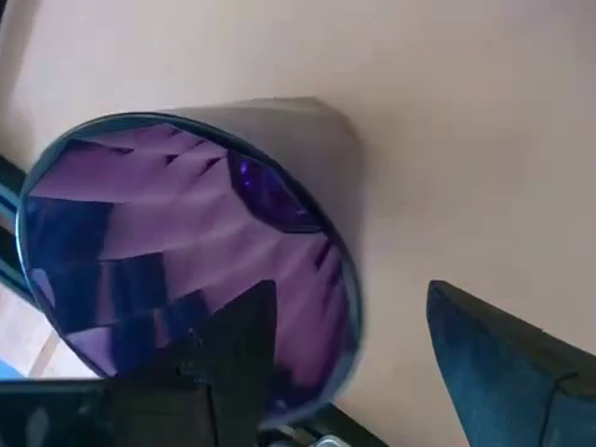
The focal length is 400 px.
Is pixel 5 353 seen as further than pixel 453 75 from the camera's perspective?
Yes

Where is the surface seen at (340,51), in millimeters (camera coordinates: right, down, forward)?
(21, -85, 199)

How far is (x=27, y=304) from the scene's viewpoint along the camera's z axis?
33.3cm

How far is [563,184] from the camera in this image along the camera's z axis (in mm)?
189

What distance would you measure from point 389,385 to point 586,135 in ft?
0.612

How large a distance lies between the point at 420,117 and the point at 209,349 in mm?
168

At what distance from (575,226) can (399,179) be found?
0.299 feet

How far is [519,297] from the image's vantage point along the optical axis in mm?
217

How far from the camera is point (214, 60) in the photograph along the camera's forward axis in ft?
0.717

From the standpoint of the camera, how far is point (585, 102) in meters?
0.174

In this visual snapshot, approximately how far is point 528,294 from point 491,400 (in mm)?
170

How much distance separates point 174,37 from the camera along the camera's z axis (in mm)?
220

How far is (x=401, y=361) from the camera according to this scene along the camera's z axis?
255 mm

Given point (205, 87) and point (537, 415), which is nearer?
point (537, 415)

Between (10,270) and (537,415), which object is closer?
(537,415)

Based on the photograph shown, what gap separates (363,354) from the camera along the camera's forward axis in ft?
0.858

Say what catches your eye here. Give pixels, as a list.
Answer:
- cup (183,236)

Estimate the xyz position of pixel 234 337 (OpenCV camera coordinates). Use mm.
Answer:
(-11, 20, 71)
